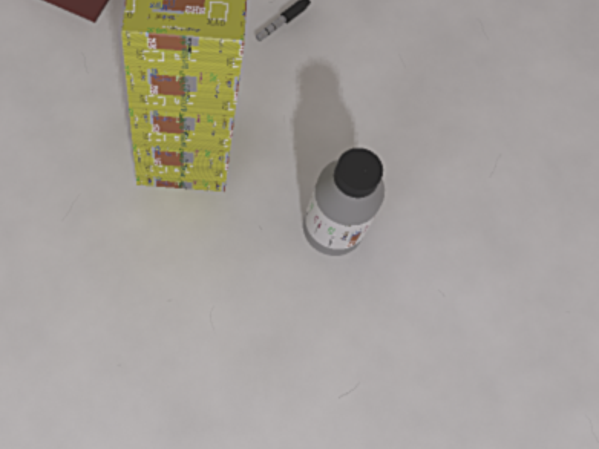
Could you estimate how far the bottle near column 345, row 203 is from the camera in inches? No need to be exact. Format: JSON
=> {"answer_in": 23}
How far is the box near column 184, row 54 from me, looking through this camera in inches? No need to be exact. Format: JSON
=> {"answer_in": 19}
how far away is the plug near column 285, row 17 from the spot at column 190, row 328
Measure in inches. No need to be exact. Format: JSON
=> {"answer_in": 11}
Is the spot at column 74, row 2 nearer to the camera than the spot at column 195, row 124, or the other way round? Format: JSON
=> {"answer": "spot at column 195, row 124"}
